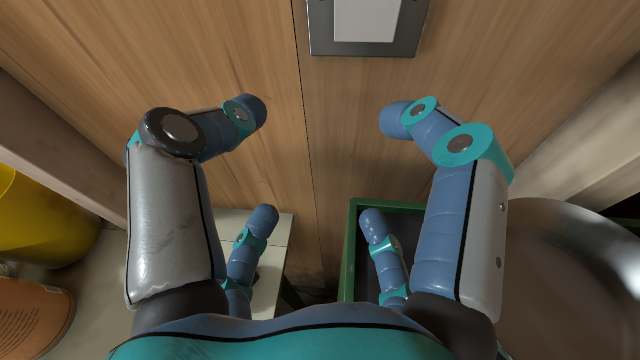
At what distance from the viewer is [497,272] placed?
0.151ft

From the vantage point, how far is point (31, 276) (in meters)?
0.428

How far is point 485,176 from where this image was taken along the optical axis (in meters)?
0.053

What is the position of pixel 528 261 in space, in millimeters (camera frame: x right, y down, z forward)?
(185, 72, 216)

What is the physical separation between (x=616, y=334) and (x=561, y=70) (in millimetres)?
208

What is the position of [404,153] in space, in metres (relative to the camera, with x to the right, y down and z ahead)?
(0.104, -0.033, 0.298)

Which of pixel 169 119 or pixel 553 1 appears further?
pixel 553 1

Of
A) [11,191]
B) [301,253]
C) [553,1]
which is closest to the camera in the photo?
[553,1]

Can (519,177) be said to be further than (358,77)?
Yes

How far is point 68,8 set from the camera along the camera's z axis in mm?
200

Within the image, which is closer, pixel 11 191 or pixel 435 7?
pixel 435 7

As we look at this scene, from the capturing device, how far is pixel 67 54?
0.236 meters

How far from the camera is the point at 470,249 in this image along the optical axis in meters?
0.046

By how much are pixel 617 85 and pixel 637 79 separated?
0.013 meters

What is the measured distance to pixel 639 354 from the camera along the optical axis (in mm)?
173

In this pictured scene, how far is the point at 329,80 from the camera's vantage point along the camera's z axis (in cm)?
22.7

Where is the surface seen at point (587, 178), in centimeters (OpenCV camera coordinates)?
(22.9, -0.1, 20.8)

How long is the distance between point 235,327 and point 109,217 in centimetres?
51.7

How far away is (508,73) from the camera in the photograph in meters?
0.203

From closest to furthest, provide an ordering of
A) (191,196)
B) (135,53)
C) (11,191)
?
1. (191,196)
2. (135,53)
3. (11,191)

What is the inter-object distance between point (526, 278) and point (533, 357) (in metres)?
0.058

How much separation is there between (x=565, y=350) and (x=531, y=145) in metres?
0.191

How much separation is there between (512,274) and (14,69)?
0.533 m
